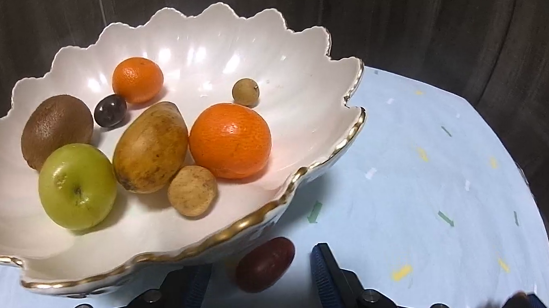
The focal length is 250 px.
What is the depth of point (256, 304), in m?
0.111
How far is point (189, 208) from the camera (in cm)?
11.8
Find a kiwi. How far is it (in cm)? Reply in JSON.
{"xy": [56, 128], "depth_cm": 12.1}
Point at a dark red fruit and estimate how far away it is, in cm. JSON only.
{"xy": [264, 264], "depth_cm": 11.1}
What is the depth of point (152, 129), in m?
0.107
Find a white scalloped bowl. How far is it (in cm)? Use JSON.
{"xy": [304, 80], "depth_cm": 17.1}
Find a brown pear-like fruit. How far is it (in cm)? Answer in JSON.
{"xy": [150, 147], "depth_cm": 10.4}
